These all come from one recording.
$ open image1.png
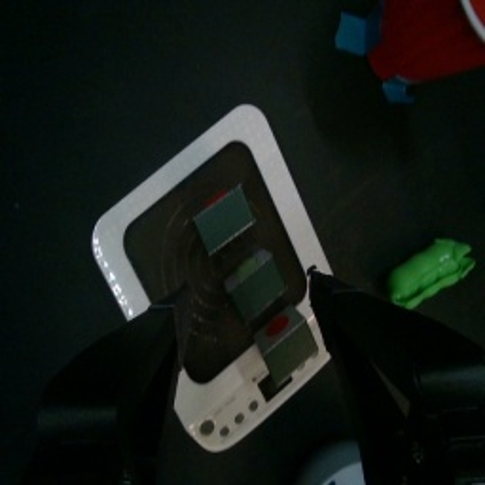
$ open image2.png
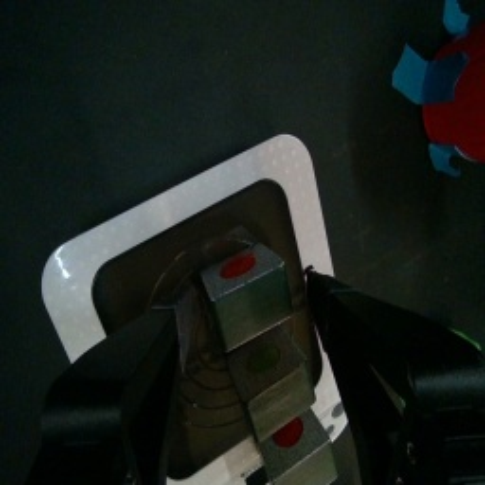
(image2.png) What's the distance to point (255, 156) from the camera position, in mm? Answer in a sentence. Point (255, 156) is at a depth of 150 millimetres.
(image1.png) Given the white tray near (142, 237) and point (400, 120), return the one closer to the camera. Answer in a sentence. In the depth comparison of the white tray near (142, 237) and point (400, 120), the closer one is the white tray near (142, 237).
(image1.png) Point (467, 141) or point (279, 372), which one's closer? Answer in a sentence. Of the two, point (279, 372) and point (467, 141), the one nearest the camera is point (279, 372).
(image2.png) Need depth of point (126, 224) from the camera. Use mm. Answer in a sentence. Seen from the camera, point (126, 224) lies at a depth of 137 millimetres.
